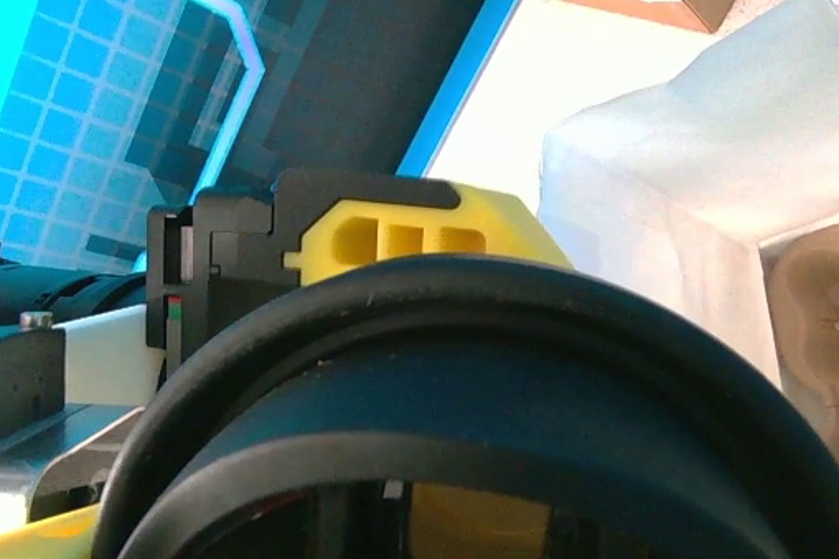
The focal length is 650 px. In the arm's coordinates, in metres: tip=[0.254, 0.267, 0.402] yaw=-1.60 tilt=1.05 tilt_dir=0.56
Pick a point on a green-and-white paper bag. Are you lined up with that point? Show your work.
Green-and-white paper bag: pixel (698, 203)
Where the gripper would land if it went straight down: (462, 530)
Error right in the picture ≈ -0.054 m, ignoring height (the point only appears right of the landing spot because of the viewpoint)
Error up in the picture ≈ 0.158 m
Picture right, in the arm's axes = (cos(yaw), sin(yaw)) = (cos(-1.60), sin(-1.60)) = (-0.029, -1.000)
Picture up, in the arm's axes = (-sin(yaw), cos(yaw)) = (1.000, -0.029)
Move = error right × picture right + error up × picture up = -0.054 × (-0.029, -1.000) + 0.158 × (1.000, -0.029) = (0.160, 0.049) m
New position = tip + move = (0.254, 0.267) + (0.160, 0.049) = (0.414, 0.316) m
Distance to move = √(0.160² + 0.049²) = 0.167 m
Lined up (within 0.02 m)? 0.167 ≥ 0.02, so no
